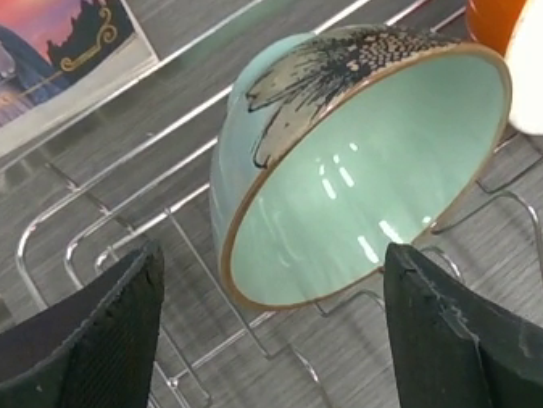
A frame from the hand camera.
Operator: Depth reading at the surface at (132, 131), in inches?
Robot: 12.6 inches
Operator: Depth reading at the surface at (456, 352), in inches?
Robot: 3.6 inches
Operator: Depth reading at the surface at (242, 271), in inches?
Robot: 8.4 inches
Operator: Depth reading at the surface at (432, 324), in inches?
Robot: 4.1 inches
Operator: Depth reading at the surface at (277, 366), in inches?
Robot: 11.6 inches
